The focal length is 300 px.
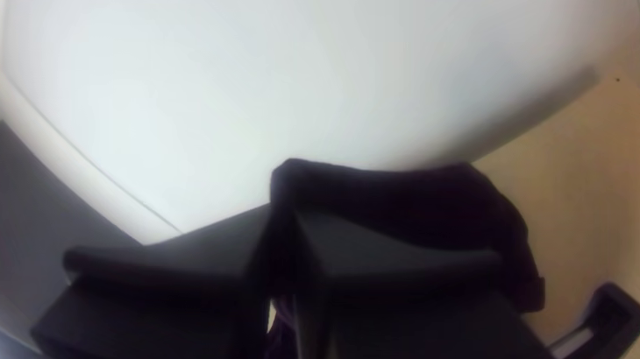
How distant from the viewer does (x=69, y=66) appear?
2.152ft

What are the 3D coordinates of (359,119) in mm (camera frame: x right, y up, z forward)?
(90, 135, 677)

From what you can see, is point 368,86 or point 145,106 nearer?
point 368,86

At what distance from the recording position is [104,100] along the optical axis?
2.442ft

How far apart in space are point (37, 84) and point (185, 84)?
2.534 ft

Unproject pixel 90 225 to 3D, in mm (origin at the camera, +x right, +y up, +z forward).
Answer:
(-1364, -345, 1433)

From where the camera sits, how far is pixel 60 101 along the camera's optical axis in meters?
0.784

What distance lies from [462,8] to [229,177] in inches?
31.00

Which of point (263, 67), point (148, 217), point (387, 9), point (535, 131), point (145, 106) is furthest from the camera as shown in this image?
point (148, 217)

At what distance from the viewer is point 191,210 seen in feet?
3.738

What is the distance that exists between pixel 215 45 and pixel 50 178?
158.2 cm

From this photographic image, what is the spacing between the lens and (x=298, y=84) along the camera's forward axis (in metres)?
0.625

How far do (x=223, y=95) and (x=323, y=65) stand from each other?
0.260m

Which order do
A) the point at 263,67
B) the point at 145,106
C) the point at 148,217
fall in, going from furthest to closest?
the point at 148,217, the point at 145,106, the point at 263,67

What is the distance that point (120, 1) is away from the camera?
0.489 metres

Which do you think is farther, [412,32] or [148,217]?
[148,217]

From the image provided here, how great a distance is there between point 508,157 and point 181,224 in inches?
50.40

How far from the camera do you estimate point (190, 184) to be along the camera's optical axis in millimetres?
991

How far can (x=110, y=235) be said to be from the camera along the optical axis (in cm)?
151.4

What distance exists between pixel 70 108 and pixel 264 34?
0.849 meters

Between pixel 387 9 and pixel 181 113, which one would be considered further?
pixel 181 113

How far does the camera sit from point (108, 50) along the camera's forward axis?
601 mm

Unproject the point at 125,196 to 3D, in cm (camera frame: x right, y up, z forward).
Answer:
(-89.5, -11.2, 119.9)
